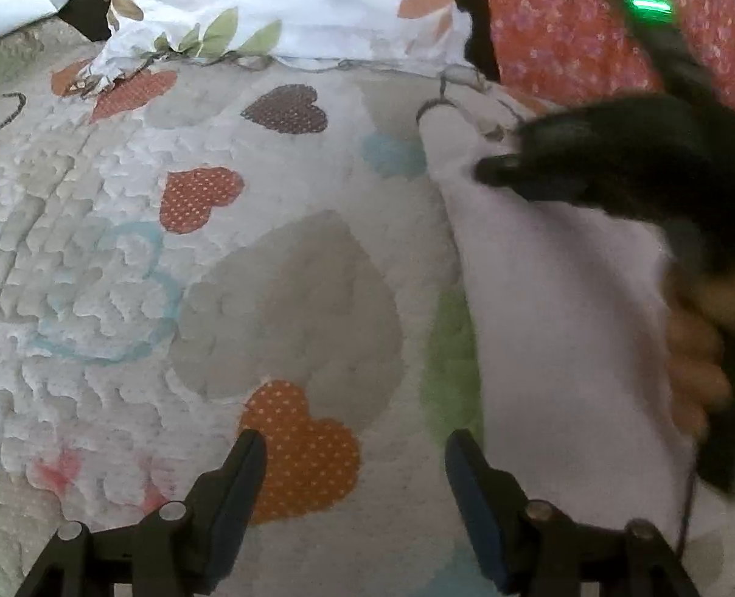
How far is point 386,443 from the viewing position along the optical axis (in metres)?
0.154

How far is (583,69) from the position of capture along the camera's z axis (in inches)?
16.02

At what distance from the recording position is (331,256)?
0.680ft

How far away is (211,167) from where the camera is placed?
0.769ft

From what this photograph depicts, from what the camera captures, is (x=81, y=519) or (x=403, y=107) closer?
(x=81, y=519)

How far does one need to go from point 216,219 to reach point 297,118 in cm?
12.5

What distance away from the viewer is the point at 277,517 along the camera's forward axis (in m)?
0.127

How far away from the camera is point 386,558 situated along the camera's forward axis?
0.410 feet

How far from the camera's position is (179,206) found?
0.211m

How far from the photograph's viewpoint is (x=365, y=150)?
267mm

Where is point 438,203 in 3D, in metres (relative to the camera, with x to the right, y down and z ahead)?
(0.049, -0.065, 0.248)

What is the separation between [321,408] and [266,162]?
0.175 meters

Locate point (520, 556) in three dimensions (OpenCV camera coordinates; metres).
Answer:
(0.032, 0.052, 0.059)

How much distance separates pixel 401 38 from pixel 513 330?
0.335 meters

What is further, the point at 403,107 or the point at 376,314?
the point at 403,107

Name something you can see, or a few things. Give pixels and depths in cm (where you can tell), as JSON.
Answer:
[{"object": "heart-patterned quilt", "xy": [118, 233], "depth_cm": 19.1}, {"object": "orange flowered fabric", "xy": [573, 11]}, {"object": "pale pinkish-white garment", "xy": [555, 307]}]

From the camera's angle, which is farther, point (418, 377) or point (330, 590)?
point (418, 377)

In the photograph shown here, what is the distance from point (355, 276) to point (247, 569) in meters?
0.152
